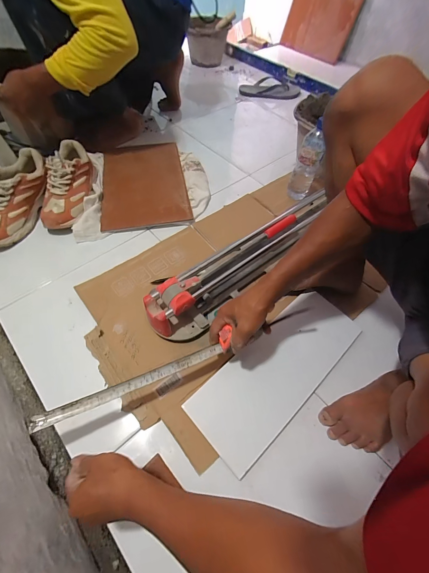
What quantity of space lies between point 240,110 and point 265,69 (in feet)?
1.43

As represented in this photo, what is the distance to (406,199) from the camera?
0.32 m

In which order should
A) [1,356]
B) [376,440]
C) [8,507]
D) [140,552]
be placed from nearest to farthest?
[8,507], [140,552], [376,440], [1,356]

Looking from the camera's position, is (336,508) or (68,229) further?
(68,229)

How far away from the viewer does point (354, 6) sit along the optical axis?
1.40m

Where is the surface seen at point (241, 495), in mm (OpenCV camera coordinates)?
(44, 335, 428)

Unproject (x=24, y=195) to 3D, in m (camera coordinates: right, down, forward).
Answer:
(-0.498, -0.238, 0.703)

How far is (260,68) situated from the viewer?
1.43 metres

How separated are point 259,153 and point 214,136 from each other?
193mm

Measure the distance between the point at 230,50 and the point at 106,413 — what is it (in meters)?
1.93

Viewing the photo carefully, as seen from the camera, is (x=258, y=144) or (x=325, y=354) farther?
(x=258, y=144)

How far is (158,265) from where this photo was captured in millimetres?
677

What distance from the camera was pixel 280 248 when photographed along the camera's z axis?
0.70 m

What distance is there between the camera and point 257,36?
6.580 ft

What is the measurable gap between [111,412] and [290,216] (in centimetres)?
58.9

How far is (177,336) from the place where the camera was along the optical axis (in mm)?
557

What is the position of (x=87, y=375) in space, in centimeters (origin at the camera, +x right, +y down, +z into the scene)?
(-25.2, 17.5, 52.8)

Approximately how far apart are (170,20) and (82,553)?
1.24 meters

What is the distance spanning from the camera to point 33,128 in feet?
2.82

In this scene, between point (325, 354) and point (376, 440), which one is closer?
point (376, 440)

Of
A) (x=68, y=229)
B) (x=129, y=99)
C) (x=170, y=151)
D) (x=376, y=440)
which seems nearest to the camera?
(x=376, y=440)

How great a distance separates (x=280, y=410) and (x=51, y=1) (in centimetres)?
97.3

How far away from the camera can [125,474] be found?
0.31m
